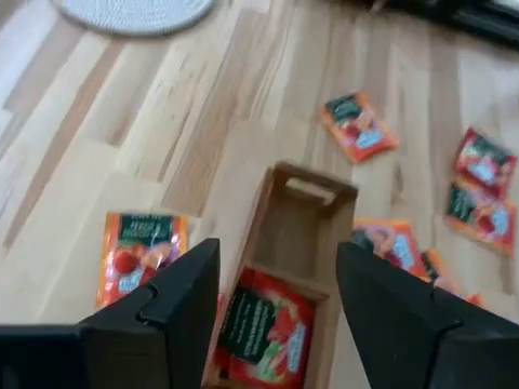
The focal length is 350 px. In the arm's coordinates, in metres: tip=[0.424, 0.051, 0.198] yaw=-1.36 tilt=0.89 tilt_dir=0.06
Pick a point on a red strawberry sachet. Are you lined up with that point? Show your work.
Red strawberry sachet: pixel (263, 350)
Going straight down, the gripper lands at: (234, 332)
Error right in the image ≈ 0.020 m
Error up in the image ≈ -0.009 m
Image right, in the arm's axes = (cos(yaw), sin(yaw)) = (cos(-1.36), sin(-1.36)) = (0.209, -0.978)
Image up, in the arm's axes = (-sin(yaw), cos(yaw)) = (0.978, 0.209)
Move = error right · image right + error up · image up = 0.020 · (0.209, -0.978) + (-0.009) · (0.978, 0.209) = (-0.005, -0.021) m
New position = tip + move = (0.424, 0.051) + (-0.005, -0.021) = (0.419, 0.030) m
Length of the move = √((-0.005)² + (-0.021)²) = 0.022 m
Lined up (within 0.02 m)? 0.022 ≥ 0.02, so no
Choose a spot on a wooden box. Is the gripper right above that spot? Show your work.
Wooden box: pixel (301, 226)
Going straight down, the gripper lands at: (234, 332)
Error right in the image ≈ 0.062 m
Error up in the image ≈ 0.098 m
Image right, in the arm's axes = (cos(yaw), sin(yaw)) = (cos(-1.36), sin(-1.36)) = (0.209, -0.978)
Image up, in the arm's axes = (-sin(yaw), cos(yaw)) = (0.978, 0.209)
Move = error right · image right + error up · image up = 0.062 · (0.209, -0.978) + 0.098 · (0.978, 0.209) = (0.109, -0.040) m
New position = tip + move = (0.424, 0.051) + (0.109, -0.040) = (0.533, 0.011) m
Length of the move = √(0.109² + (-0.040)²) = 0.116 m
Lined up (within 0.02 m)? 0.116 ≥ 0.02, so no
